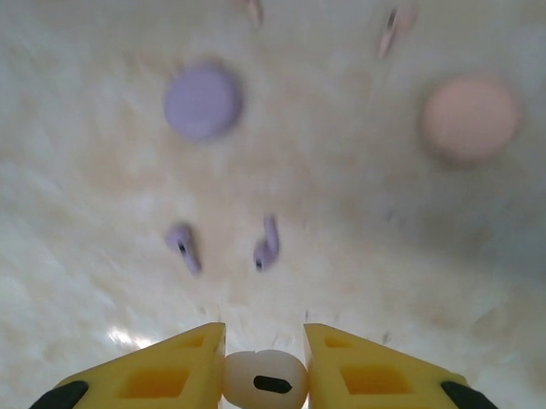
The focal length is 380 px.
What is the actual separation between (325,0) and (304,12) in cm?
1.5

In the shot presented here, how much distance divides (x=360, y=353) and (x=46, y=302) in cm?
25.4

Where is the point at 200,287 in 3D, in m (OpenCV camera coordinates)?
(-0.046, 0.053, 0.240)

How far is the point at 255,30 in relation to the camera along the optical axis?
0.825 ft

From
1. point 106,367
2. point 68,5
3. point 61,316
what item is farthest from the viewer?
point 68,5

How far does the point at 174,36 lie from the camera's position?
0.260m

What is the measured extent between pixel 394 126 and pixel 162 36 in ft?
0.561

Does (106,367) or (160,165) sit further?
(160,165)

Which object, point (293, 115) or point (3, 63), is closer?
point (293, 115)

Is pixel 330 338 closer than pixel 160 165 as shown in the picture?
Yes

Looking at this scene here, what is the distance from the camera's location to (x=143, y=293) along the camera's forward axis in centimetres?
24.5

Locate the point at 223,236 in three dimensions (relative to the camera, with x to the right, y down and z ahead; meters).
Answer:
(-0.032, 0.021, 0.241)

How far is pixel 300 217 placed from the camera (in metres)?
0.235

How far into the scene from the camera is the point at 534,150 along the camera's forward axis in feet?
0.720

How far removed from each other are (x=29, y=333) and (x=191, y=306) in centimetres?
12.0

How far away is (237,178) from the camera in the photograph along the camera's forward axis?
24.3 centimetres

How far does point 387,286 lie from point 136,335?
0.530 feet

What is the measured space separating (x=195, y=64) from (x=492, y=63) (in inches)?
7.43

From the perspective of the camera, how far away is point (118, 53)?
0.870 feet

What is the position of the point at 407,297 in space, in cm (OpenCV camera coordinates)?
(7.8, 5.5, 22.2)

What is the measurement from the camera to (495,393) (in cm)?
21.0

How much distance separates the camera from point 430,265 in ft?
0.727

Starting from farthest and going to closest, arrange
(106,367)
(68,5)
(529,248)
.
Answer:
(68,5), (529,248), (106,367)
